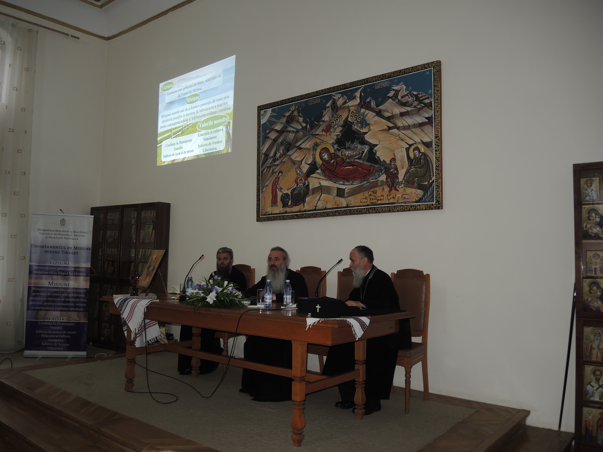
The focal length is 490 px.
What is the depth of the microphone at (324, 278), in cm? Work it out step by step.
Edge pixels: (340, 258), (314, 295)
True span across the view ≈ 35.6 cm
Span in pixels = sqrt((340 - 314)^2 + (295 - 258)^2) = 45 px
Distance = focal length * true span / span in pixels = 490 * 35.6 / 45 = 387.6 cm
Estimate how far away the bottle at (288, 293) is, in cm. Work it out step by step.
Edge pixels: (287, 279), (287, 306)
True span across the view ≈ 21.7 cm
Span in pixels = 306 - 279 = 27 px
Distance = focal length * true span / span in pixels = 490 * 21.7 / 27 = 393.8 cm
